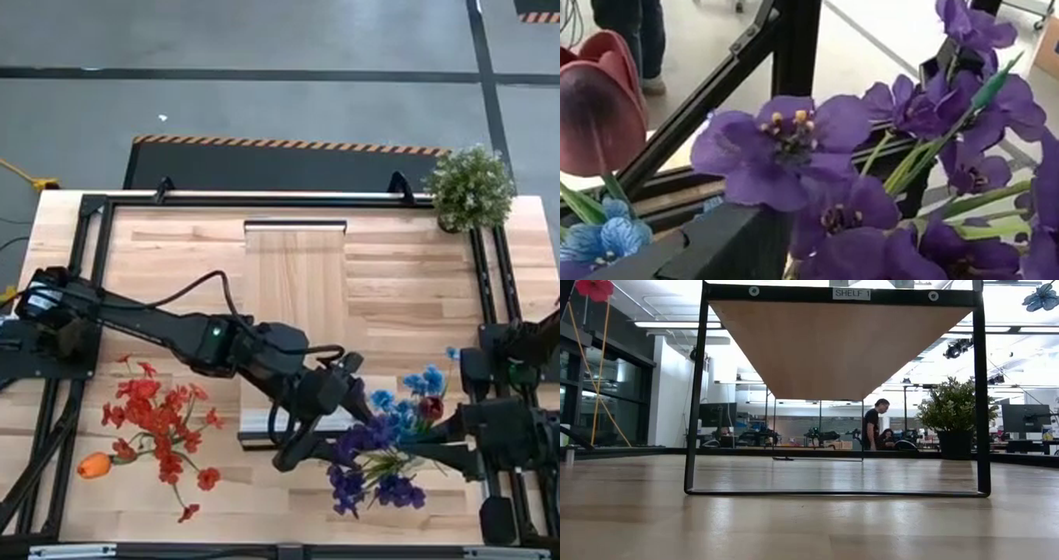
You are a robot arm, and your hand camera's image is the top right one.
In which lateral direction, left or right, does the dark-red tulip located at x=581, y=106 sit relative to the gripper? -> Left, judging by the image.
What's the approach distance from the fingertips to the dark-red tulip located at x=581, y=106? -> Close to 29mm.
